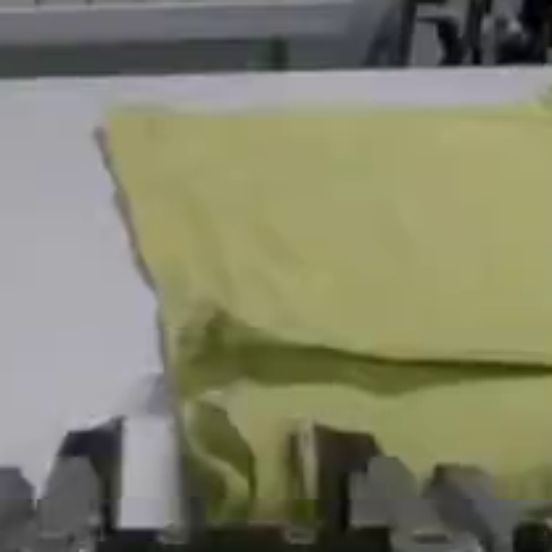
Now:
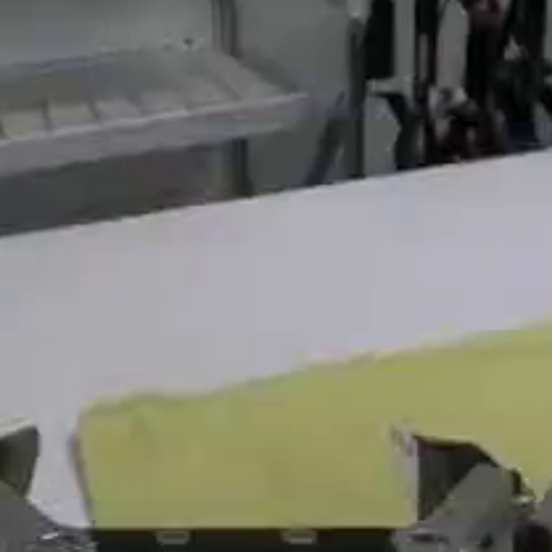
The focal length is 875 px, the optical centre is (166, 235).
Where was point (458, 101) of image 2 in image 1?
[511, 31]
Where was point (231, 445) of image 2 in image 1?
[238, 276]
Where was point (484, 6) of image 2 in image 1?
out of view
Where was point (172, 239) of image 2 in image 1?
[202, 96]
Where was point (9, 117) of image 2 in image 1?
out of view
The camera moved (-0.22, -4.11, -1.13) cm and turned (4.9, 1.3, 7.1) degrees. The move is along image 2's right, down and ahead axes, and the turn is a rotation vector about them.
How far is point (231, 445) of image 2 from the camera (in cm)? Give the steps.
Match in image 1: (238, 276)
Lens distortion: small
Without the rotation = (238, 276) rotated by (-4.9, -1.3, -7.1) degrees = (228, 343)
Disparity in y = 343 - 445 = -102 px
Pixels from centre = 343 - 235 = 108 px
Depth = (focal length * move down - pixels from centre * move ahead) / disparity = (875 * (-4.11) - 108 * (-1.13)) / (-102) = (-3596.25 - (-122.04)) / (-102) = -3474.21 / (-102) = 34.1 cm
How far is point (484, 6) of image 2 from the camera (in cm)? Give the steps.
Match in image 1: out of view, so can't triangulate
Estimated depth ≈ 108.7 cm
